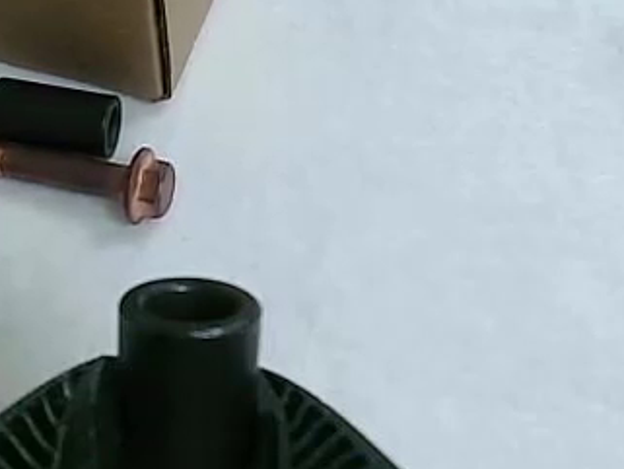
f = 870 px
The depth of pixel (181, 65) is 25.5 centimetres.
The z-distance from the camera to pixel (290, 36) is 27.2 centimetres.
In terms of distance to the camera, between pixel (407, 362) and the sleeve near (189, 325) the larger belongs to pixel (407, 362).
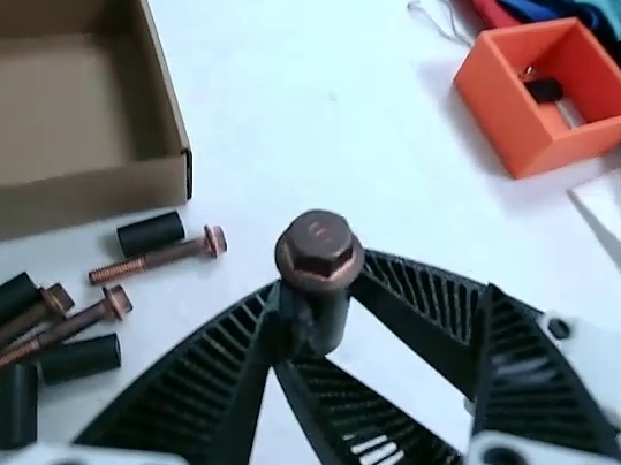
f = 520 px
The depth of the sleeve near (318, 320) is 13.3 centimetres.
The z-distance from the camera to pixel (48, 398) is 26.0 centimetres.
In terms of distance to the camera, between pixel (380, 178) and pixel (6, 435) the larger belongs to pixel (380, 178).
